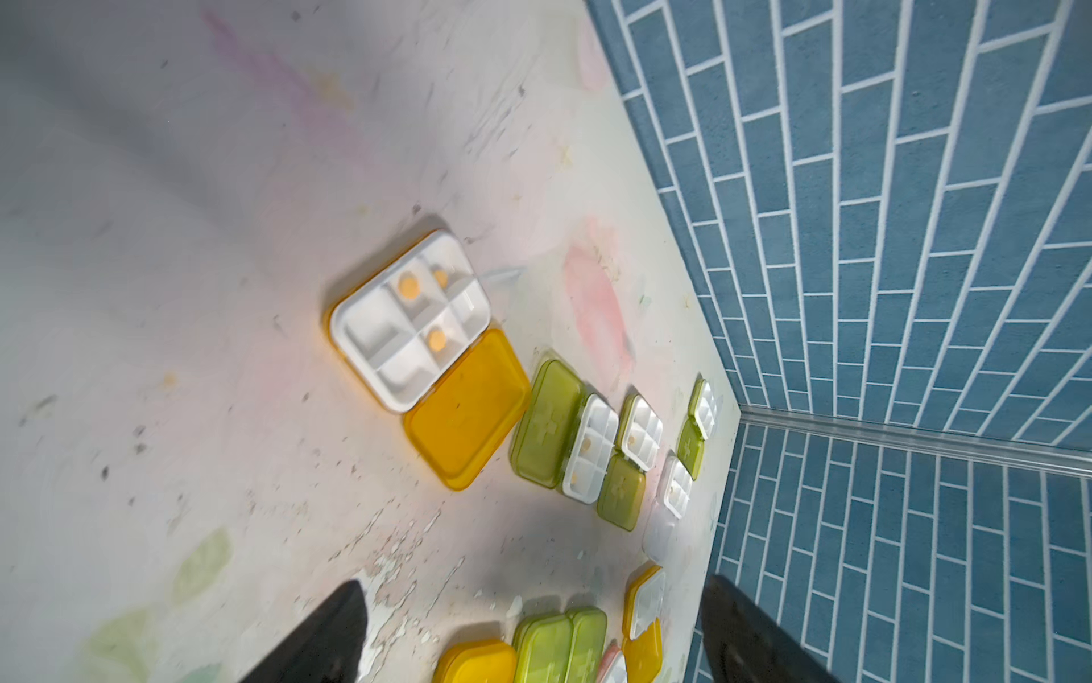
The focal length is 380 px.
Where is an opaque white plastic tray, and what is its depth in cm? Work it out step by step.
Location: (384, 323)
Opposite edges: (356, 370), (475, 276)
Size in the image = √((475 - 356)² + (370 - 276)²) = 152 px
True size ≈ 9.2 cm
Distance from the camera = focal length × true size / size in the image = 380 × 9.2 / 152 = 23.0 cm
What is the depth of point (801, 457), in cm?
85.5
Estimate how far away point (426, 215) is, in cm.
23.6
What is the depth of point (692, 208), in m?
0.521
